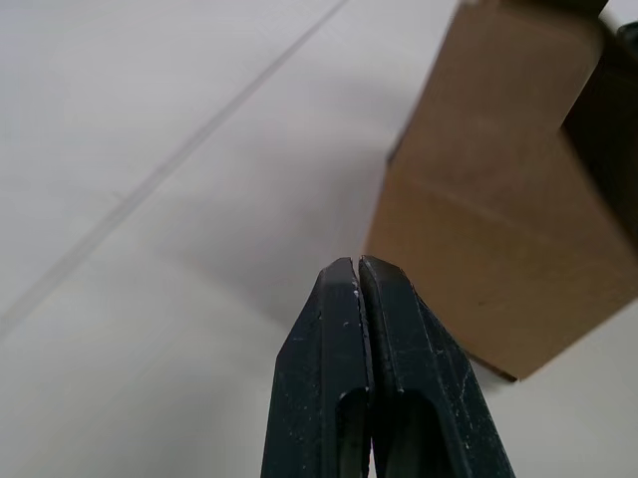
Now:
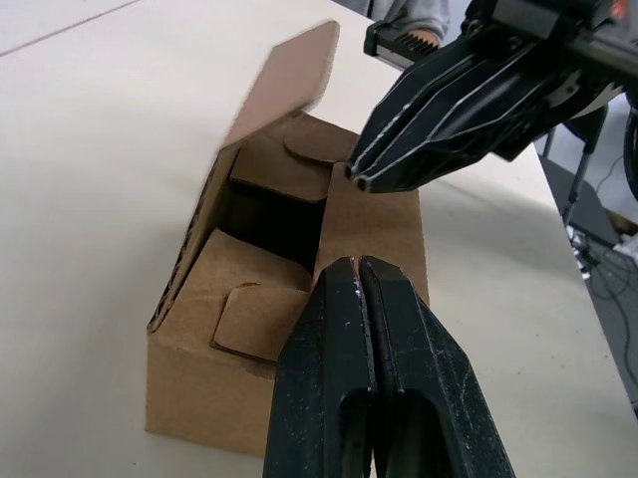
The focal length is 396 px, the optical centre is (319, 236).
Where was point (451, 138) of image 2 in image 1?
moved
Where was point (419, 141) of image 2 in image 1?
moved
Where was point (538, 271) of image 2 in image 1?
out of view
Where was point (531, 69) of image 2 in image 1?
out of view
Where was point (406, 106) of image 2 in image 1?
moved
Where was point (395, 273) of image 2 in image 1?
on the gripper
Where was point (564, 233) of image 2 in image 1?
out of view
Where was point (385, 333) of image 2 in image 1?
on the gripper
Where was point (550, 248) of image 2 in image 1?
out of view
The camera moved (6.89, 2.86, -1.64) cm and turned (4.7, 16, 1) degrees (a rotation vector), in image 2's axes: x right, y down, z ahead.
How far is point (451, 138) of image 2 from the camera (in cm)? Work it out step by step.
Same point in image 1: it moved, so can't triangulate
Depth ≈ 9.8 cm
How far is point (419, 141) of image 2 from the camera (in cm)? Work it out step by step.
Same point in image 1: it moved, so can't triangulate
Depth ≈ 9.5 cm
